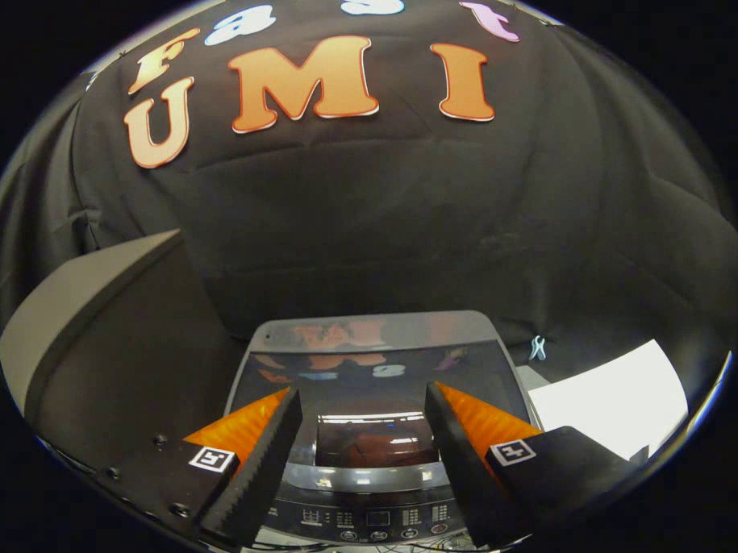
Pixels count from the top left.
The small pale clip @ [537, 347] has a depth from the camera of 105.2 cm.
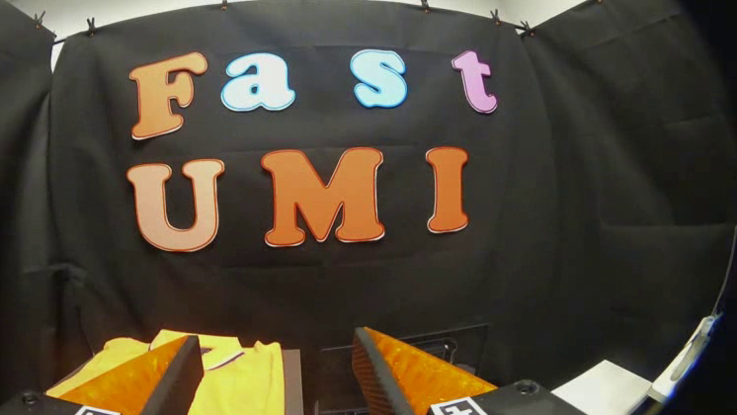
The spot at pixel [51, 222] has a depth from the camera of 62.7 cm.
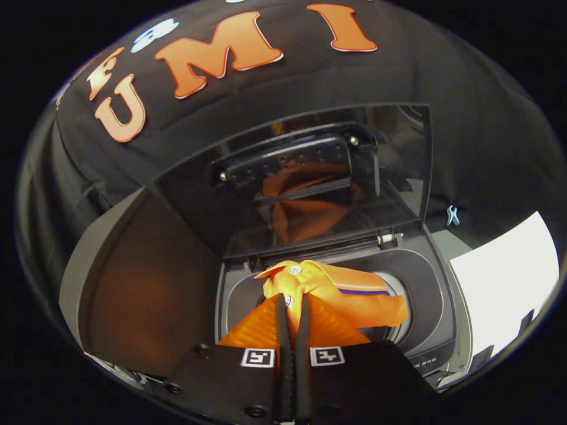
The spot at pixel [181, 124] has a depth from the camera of 52.5 cm.
